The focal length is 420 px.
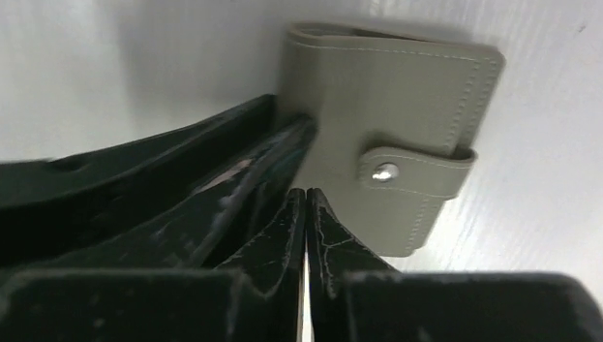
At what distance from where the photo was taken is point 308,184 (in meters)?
0.18

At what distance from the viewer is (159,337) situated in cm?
3.2

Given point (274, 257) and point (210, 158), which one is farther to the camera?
point (210, 158)

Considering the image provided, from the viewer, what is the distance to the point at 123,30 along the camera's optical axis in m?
0.15

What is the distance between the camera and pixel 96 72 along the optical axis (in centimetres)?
15.8

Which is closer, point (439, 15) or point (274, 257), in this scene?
point (274, 257)

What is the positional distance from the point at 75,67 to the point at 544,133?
0.19 m

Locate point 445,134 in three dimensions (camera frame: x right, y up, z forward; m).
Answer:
(0.059, 0.015, 0.168)

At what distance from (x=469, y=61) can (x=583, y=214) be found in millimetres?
112

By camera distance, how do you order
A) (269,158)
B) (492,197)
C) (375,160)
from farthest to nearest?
(492,197) → (375,160) → (269,158)

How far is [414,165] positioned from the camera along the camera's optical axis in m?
0.17

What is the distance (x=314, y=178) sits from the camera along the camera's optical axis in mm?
176

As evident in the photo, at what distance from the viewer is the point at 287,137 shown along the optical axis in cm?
14.6

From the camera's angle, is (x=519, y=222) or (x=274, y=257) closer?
(x=274, y=257)

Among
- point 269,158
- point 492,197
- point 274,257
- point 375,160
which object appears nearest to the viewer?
point 274,257

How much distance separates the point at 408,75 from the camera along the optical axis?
0.15 m

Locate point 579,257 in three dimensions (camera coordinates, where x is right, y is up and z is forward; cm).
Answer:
(14.8, -4.6, 22.2)

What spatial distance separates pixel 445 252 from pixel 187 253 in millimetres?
164

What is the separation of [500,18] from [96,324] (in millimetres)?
156

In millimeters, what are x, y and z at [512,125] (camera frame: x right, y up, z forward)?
(88, 19, 172)

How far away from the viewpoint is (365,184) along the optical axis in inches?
7.10

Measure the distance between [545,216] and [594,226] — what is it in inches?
1.13
